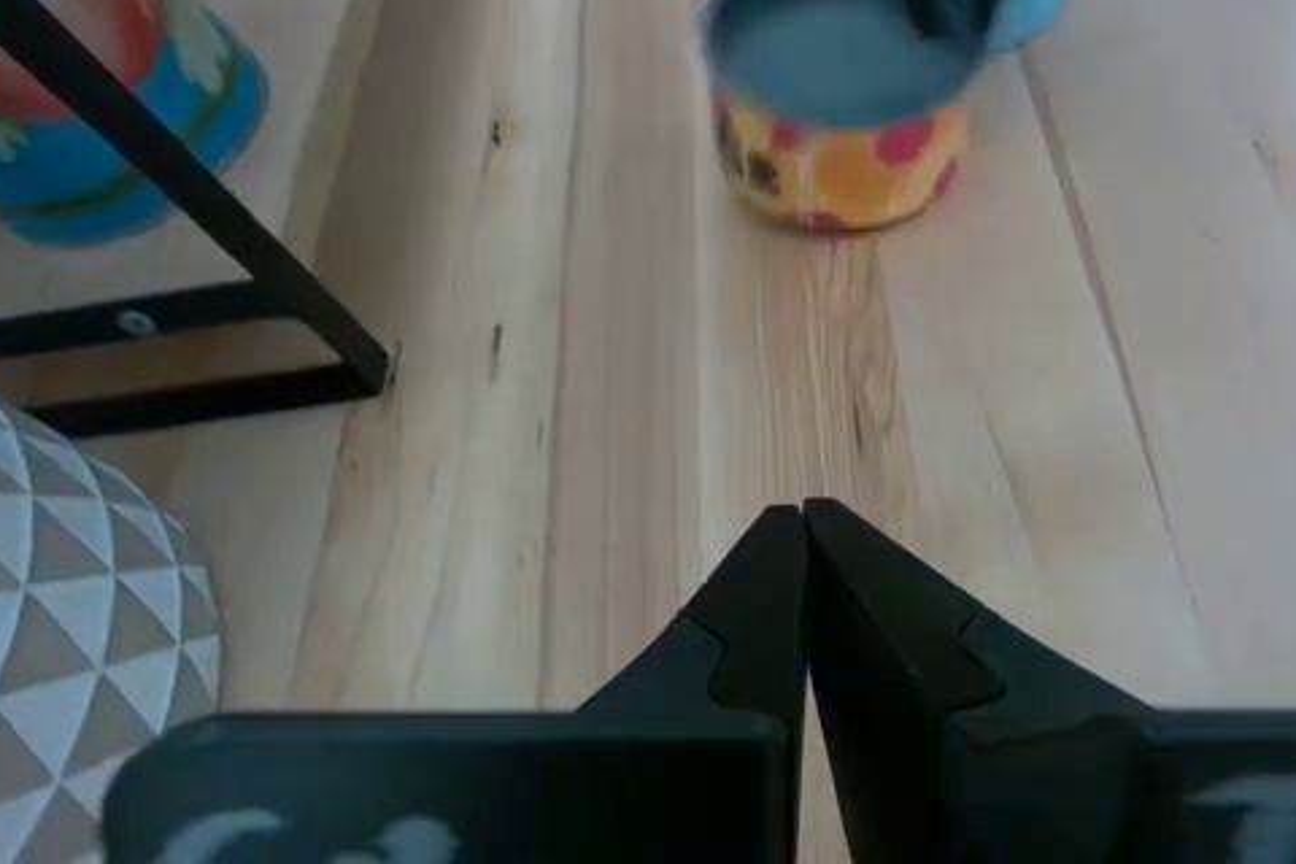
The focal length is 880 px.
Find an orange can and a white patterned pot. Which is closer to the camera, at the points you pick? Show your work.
Orange can: at (843, 117), depth ~ 18.6 cm
White patterned pot: at (33, 635), depth ~ 13.8 cm
Comparison: 13.8 < 18.6
Closer to the camera: white patterned pot
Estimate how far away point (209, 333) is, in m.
0.22
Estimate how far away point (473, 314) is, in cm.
22.2
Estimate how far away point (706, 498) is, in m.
0.18
